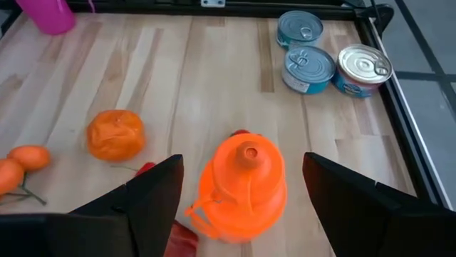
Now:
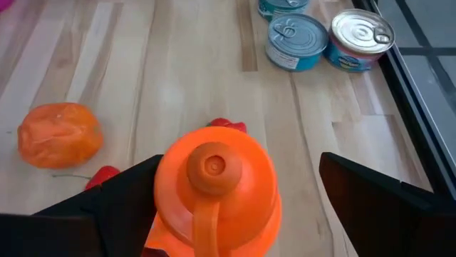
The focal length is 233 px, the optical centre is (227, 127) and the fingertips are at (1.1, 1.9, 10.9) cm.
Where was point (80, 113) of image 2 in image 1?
[133, 118]
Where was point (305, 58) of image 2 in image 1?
[314, 84]
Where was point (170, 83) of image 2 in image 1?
[201, 98]
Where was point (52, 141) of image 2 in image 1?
[113, 139]
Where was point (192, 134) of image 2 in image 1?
[234, 137]
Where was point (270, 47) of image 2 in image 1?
[285, 73]
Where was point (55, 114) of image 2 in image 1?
[116, 119]
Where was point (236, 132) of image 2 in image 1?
[261, 138]
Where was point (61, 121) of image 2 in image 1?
[120, 124]
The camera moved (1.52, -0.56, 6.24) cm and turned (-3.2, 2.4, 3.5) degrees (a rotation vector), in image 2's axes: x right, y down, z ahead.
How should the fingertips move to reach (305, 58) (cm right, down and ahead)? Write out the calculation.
Match in image 1: (314, 84)
Lens distortion: small
Without the rotation = (314, 84) rotated by (3.2, -2.4, -3.5) degrees = (301, 66)
Parallax in y = 66 - 58 = 8 px, too small to triangulate
Estimated depth ≈ 31.3 cm
Right of the camera = (x - centre x) × depth / focal length = (305 - 227) × 31.3 / 233 = 10.5 cm
Down from the camera = (y - centre y) × depth / focal length = (58 - 127) × 31.3 / 233 = -9.3 cm
From the fingertips = (right, down, depth) - fingertips = (10.5, -9.3, 31.3) - (1.1, 1.9, 10.9) = (9.4, -11.2, 20.4) cm
Between the fingers? no
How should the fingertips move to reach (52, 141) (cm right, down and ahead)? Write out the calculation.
Match in image 1: (113, 139)
Lens distortion: small
Without the rotation = (113, 139) rotated by (3.2, -2.4, -3.5) degrees = (101, 133)
Parallax in x = 101 - 52 = 49 px
Pixels from centre = 101 - 227 = -126 px
Depth = (focal length × move right - pixels from centre × move ahead) / parallax = (233 × 1.52 - (-126) × 6.24) / 49 = (354.16 - (-786.24)) / 49 = 1140.4 / 49 = 23.3 cm
Right of the camera ≈ -17.7 cm
Down from the camera ≈ 1.5 cm
From the fingertips = (right, down, depth) - fingertips = (-17.7, 1.5, 23.3) - (1.1, 1.9, 10.9) = (-18.8, -0.4, 12.4) cm
Between the fingers? no
